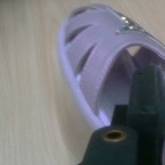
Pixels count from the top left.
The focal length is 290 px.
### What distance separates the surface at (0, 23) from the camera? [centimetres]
33.6 centimetres.

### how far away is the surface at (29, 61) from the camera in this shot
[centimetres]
27.5 centimetres.

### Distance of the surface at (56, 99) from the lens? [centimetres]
23.2 centimetres.

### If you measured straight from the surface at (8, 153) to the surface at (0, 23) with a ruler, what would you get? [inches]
6.7 inches.

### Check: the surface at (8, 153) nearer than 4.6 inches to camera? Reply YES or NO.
NO.

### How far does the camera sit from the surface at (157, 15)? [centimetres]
25.5 centimetres.

